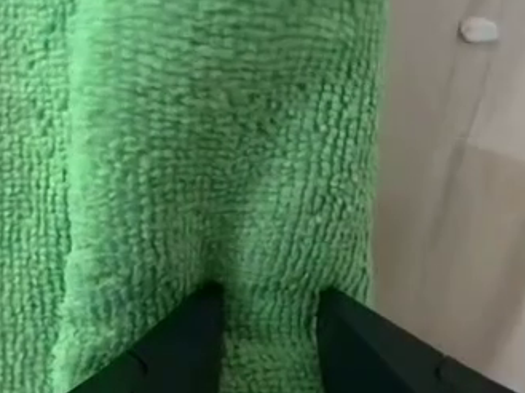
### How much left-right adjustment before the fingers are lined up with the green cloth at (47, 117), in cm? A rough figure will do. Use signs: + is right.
-5

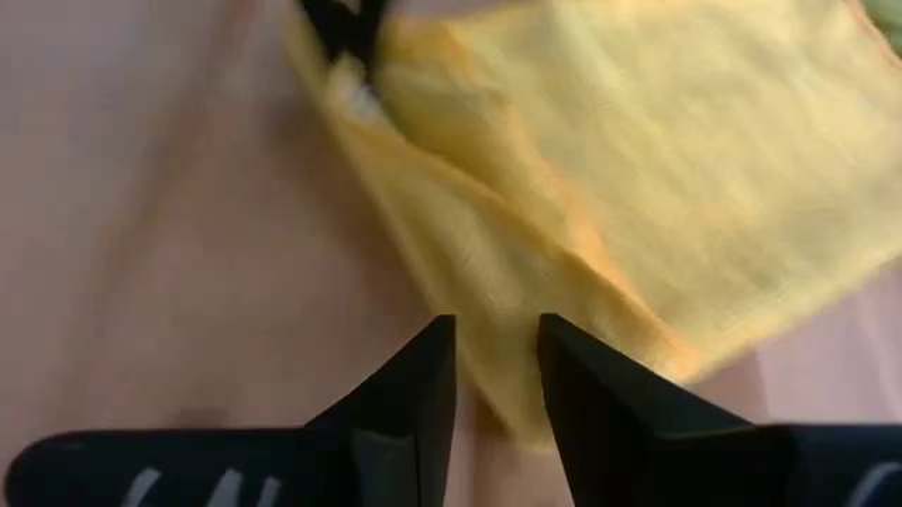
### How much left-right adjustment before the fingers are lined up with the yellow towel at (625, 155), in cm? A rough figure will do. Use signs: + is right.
4

